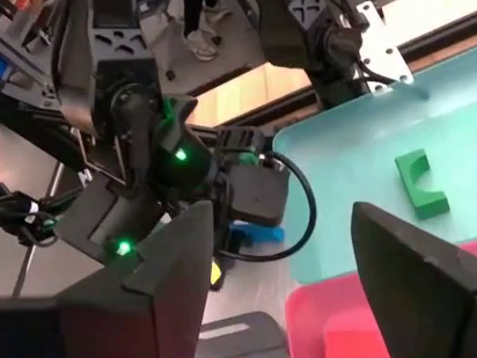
the green arch at [419, 181] left/right of gripper:
right
the green arch at [419, 181] depth along approach from the fingertips:
10 inches
